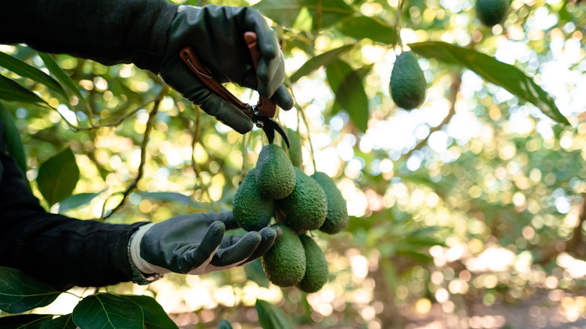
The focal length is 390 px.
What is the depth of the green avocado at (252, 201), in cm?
72.9
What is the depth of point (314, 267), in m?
0.771
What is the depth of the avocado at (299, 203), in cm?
73.4
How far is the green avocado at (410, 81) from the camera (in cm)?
90.0
